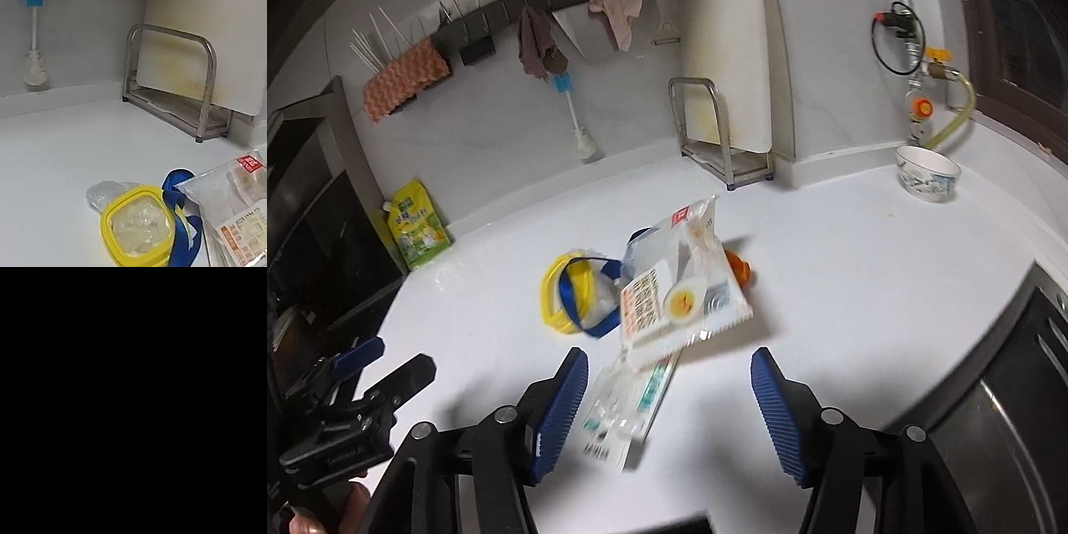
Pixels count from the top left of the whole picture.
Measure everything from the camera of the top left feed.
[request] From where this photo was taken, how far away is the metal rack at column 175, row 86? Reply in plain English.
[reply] 550 millimetres, roughly.
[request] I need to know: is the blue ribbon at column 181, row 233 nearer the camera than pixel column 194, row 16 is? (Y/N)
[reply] Y
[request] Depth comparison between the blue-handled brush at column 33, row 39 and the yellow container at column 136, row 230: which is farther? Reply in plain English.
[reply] The blue-handled brush.
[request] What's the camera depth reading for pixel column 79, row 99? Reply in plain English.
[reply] It's 613 millimetres away.
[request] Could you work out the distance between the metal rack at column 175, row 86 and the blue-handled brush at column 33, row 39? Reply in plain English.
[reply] About 256 millimetres apart.
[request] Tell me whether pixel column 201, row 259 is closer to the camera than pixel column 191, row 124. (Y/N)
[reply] Y
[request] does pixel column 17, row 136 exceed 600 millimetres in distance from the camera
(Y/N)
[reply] N
